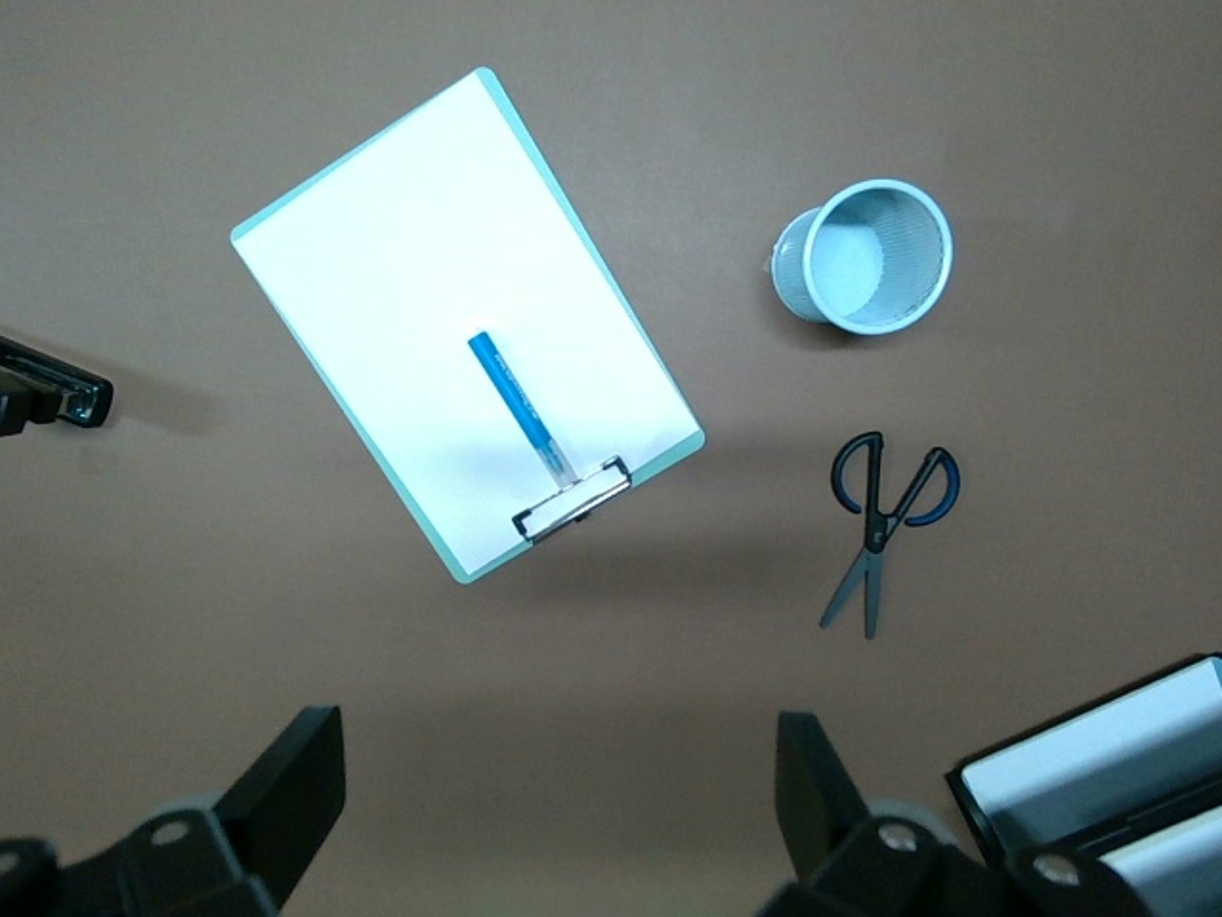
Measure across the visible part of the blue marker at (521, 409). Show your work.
Physical span ≈ 13.0 cm
Edges: (475, 335), (570, 485)
Apparent span = √((570 − 475)² + (485 − 335)²) = 178 px
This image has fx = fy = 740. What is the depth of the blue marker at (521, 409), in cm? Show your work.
Distance = focal length × physical span / apparent span = 740 × 13.0 / 178 = 54.0 cm
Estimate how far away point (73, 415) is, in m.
0.534
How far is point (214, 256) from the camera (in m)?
0.530
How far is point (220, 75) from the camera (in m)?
0.508
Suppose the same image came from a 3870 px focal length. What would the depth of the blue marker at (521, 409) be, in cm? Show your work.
Distance = focal length × physical span / apparent span = 3870 × 13.0 / 178 = 282.6 cm
